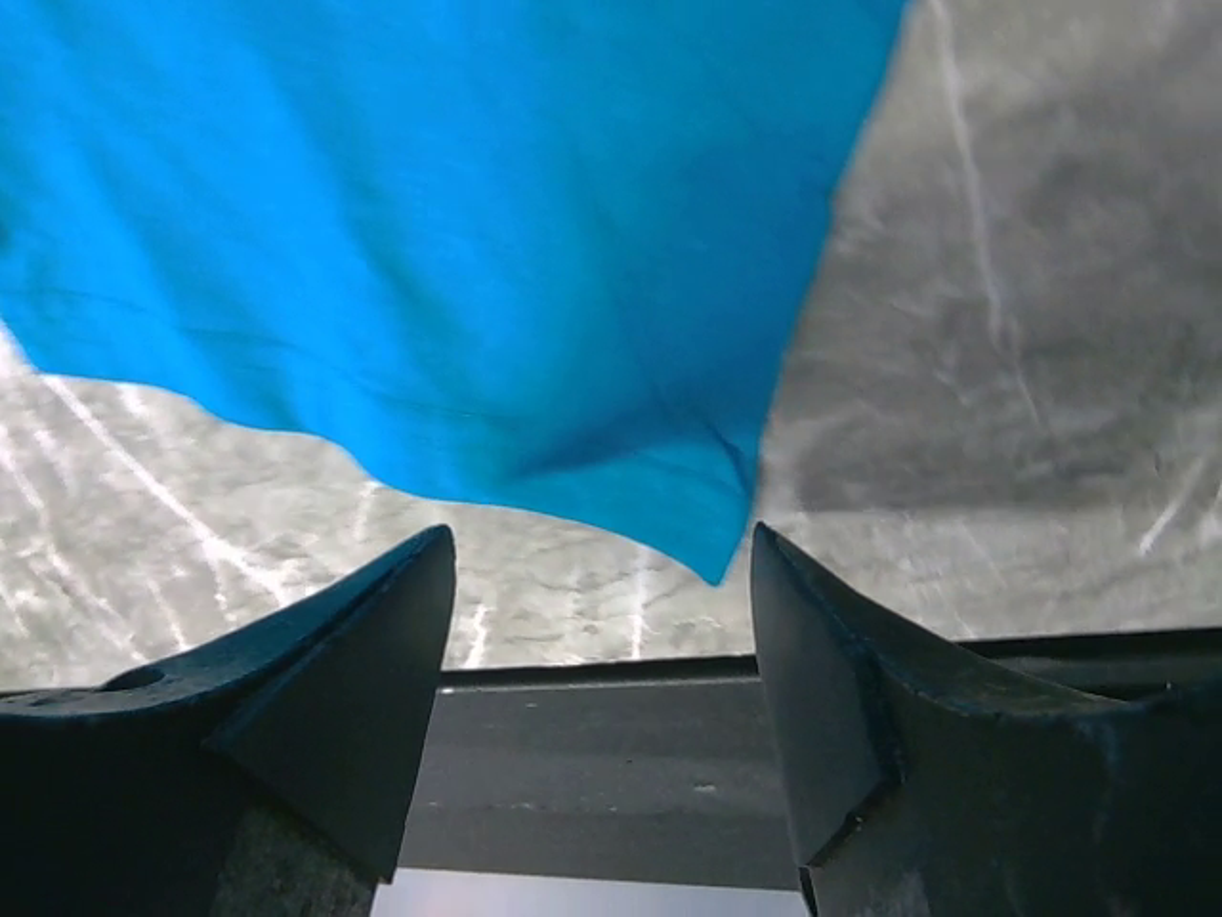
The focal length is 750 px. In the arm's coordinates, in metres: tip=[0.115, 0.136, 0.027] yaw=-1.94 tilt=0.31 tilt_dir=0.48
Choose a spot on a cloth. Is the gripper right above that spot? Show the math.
Cloth: pixel (489, 247)
Where the gripper would land: (622, 488)
Gap right in the picture ≈ -0.025 m
Gap up in the picture ≈ 0.053 m
Picture right, in the arm's axes = (cos(yaw), sin(yaw)) = (cos(-1.94), sin(-1.94)) = (-0.361, -0.933)
Picture up, in the arm's axes = (-sin(yaw), cos(yaw)) = (0.933, -0.361)
Move = gap right × picture right + gap up × picture up = -0.025 × (-0.361, -0.933) + 0.053 × (0.933, -0.361) = (0.058, 0.004) m
Target = tip + move = (0.115, 0.136) + (0.058, 0.004) = (0.173, 0.140) m
Length of the move = √(0.058² + 0.004²) = 0.058 m
Lined up (within 0.02 m)? 0.058 ≥ 0.02, so no
